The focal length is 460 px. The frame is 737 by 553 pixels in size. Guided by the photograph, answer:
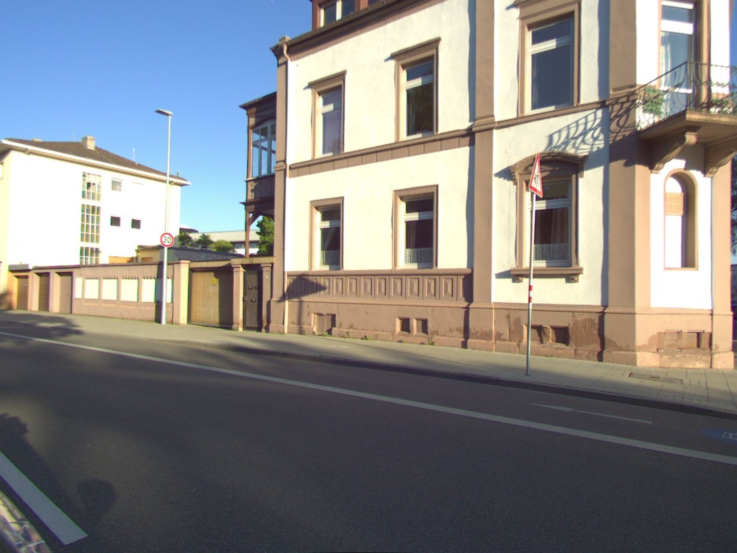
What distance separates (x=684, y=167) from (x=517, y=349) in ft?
16.7

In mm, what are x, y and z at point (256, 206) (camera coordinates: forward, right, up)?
(16759, -4109, 2489)

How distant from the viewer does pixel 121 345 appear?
41.6 ft

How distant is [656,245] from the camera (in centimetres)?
957

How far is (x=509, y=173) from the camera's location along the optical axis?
11018 millimetres

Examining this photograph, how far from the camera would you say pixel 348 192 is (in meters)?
13.8

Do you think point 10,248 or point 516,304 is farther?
point 10,248

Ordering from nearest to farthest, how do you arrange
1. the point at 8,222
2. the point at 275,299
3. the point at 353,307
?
the point at 353,307 < the point at 275,299 < the point at 8,222

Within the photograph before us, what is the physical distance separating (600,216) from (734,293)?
3.16m

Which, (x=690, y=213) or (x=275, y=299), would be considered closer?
(x=690, y=213)

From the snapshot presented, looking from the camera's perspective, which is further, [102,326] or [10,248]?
[10,248]

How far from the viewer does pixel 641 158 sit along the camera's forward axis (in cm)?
954

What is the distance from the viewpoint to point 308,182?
1477cm

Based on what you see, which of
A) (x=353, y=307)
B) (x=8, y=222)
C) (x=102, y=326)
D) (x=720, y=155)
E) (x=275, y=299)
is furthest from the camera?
(x=8, y=222)

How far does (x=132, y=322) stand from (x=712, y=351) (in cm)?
2086

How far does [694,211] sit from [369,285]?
7.86 m

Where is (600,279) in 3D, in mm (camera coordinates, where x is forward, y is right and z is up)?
(9824, 4926, -62)

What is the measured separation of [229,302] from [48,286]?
16.4 m

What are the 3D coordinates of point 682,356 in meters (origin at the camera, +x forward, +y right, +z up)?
(9.46, 6.41, -1.59)

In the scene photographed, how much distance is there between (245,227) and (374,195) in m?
6.20

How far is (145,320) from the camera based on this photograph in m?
20.0

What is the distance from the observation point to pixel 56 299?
26.1 meters

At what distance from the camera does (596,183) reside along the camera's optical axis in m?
9.93
